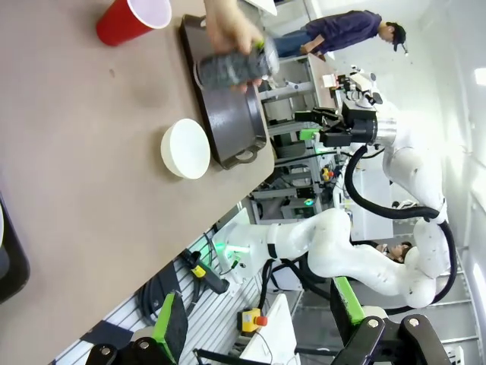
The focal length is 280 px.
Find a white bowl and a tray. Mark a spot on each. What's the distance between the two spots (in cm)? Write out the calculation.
White bowl: pixel (184, 146), depth: about 54.2 cm
Tray: pixel (233, 122), depth: about 77.8 cm
Difference across the image: about 14.2 cm
Depth difference = 77.8 - 54.2 = 23.6 cm
Distance = sqrt(difference across the image^2 + depth difference^2) = sqrt(14.2^2 + 23.6^2) = 27.5 cm
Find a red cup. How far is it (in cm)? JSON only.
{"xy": [127, 19], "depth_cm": 35.0}
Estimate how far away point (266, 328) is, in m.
0.982
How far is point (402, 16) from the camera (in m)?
3.118
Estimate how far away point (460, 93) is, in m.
2.730
